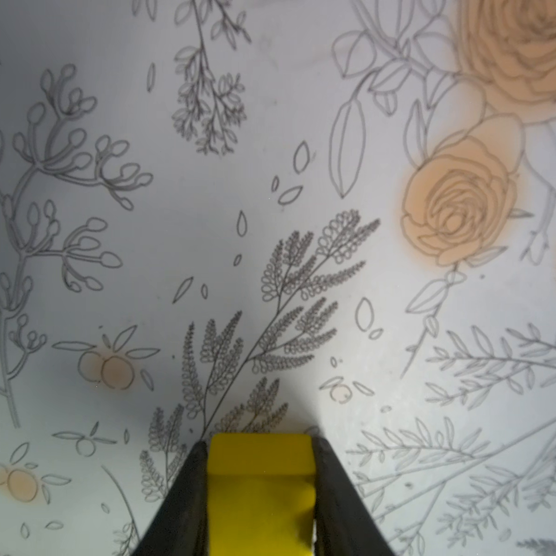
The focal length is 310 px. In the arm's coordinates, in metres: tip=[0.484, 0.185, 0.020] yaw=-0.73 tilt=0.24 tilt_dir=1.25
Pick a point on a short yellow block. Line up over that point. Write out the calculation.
Short yellow block: pixel (261, 481)
Going straight down, the gripper lands at: (259, 458)
Error right in the picture ≈ 0.002 m
Error up in the picture ≈ 0.004 m
Picture right, in the arm's axes = (cos(yaw), sin(yaw)) = (cos(-0.73), sin(-0.73)) = (0.745, -0.667)
Picture up, in the arm's axes = (-sin(yaw), cos(yaw)) = (0.667, 0.745)
Move = error right × picture right + error up × picture up = 0.002 × (0.745, -0.667) + 0.004 × (0.667, 0.745) = (0.004, 0.002) m
Target = tip + move = (0.484, 0.185) + (0.004, 0.002) = (0.488, 0.187) m
Distance to move = √(0.004² + 0.002²) = 0.004 m
Lined up to begin with (within 0.02 m)? 0.004 < 0.02, so yes
